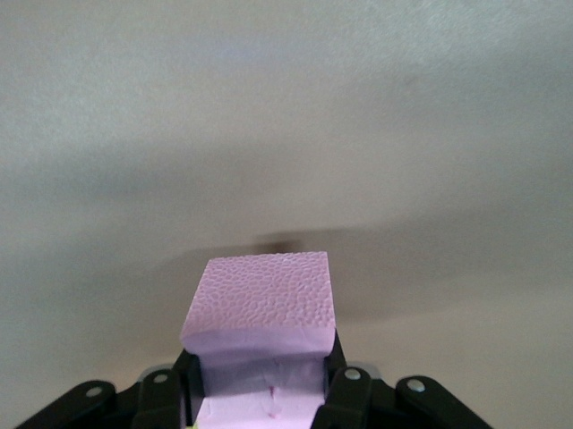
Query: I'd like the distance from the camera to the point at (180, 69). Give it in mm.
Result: About 182 millimeters from the camera.
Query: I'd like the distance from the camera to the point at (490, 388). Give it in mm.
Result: About 252 millimeters from the camera.
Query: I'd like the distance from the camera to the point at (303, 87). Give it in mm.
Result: About 184 millimeters from the camera.
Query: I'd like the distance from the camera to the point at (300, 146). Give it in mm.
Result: About 195 millimeters from the camera.
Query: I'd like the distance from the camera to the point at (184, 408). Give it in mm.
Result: About 113 millimeters from the camera.
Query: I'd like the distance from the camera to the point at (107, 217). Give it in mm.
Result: About 209 millimeters from the camera.
